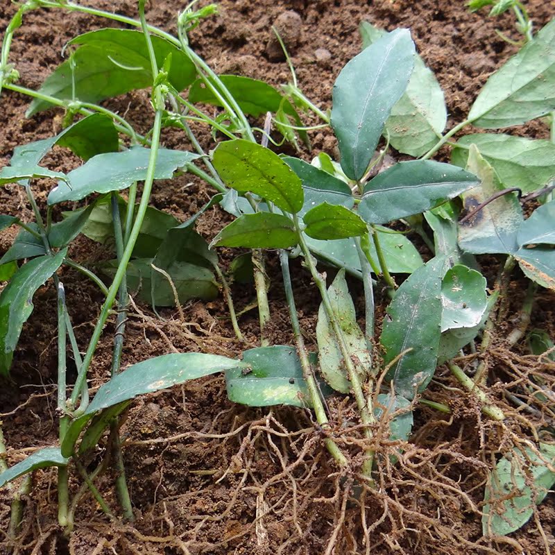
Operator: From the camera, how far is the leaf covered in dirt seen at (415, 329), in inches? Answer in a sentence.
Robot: Seen from the camera, the leaf covered in dirt seen at (415, 329) lies at a depth of 13.0 in.
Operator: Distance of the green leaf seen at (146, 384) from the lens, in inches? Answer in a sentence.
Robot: From the lens, the green leaf seen at (146, 384) is about 11.2 in away.
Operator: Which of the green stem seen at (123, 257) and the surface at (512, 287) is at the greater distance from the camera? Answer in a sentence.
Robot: Between the green stem seen at (123, 257) and the surface at (512, 287), the more distant from the lens is the surface at (512, 287).
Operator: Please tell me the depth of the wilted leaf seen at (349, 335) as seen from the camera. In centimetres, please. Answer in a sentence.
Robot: The wilted leaf seen at (349, 335) is at a depth of 33.9 cm.
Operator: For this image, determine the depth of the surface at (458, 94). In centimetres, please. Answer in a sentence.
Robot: From the viewpoint of this photo, the surface at (458, 94) is 44.7 cm away.
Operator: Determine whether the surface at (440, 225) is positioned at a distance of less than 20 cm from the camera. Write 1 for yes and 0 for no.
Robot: 0
